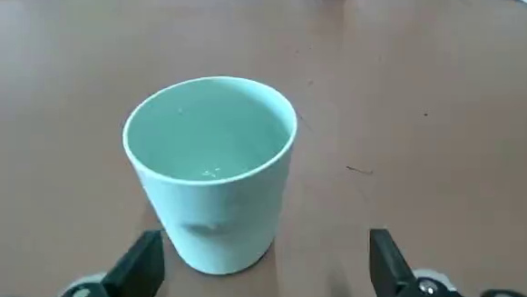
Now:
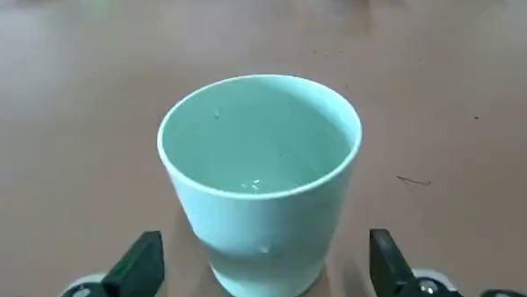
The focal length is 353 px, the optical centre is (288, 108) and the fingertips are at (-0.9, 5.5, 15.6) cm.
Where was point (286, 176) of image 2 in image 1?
[238, 164]
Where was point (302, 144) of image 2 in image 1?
[255, 136]
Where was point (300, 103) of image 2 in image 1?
[251, 102]
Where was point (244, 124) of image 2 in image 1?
[203, 120]
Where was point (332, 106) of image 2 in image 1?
[275, 104]
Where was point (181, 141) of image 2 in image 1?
[145, 136]
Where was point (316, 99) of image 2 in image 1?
[263, 98]
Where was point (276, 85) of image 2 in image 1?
[229, 86]
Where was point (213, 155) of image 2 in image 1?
[177, 147]
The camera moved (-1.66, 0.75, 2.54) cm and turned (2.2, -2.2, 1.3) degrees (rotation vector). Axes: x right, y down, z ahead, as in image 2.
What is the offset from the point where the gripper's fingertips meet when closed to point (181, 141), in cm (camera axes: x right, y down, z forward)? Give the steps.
Match in image 1: (145, 136)
Lens distortion: small, but there's too little parallax to triangulate reliably
Estimated depth ≈ 14.5 cm
Right of the camera = (x − centre x) × depth ÷ focal length = (181 − 288) × 14.5 ÷ 353 = -4.4 cm
Down from the camera = (y − centre y) × depth ÷ focal length = (141 − 108) × 14.5 ÷ 353 = 1.4 cm
From the fingertips = (right, down, depth) − fingertips = (-4.4, 1.4, 14.5) − (-0.9, 5.5, 15.6) = (-3.5, -4.1, -1.1) cm
Is that point where the fingertips would close? no
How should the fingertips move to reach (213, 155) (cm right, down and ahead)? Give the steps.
Match in image 1: (177, 147)
Lens distortion: small
Corrected for the turn = (177, 147) rotated by (-2.2, 2.2, -1.3) degrees = (192, 163)
Shift in x = 192 − 213 = -21 px
Pixels from centre = 192 − 288 = -96 px
Depth = (focal length × move right − pixels from centre × move ahead) ÷ shift = (353 × (-1.66) − (-96) × 2.54) ÷ (-21) = (-585.98 − (-243.84)) ÷ (-21) = -342.14 ÷ (-21) = 16.3 cm
Right of the camera = (x − centre x) × depth ÷ focal length = (213 − 288) × 16.3 ÷ 353 = -3.5 cm
Down from the camera = (y − centre y) × depth ÷ focal length = (155 − 108) × 16.3 ÷ 353 = 2.2 cm
From the fingertips = (right, down, depth) − fingertips = (-3.5, 2.2, 16.3) − (-0.9, 5.5, 15.6) = (-2.6, -3.3, 0.7) cm
Is that point where the fingertips would close? no
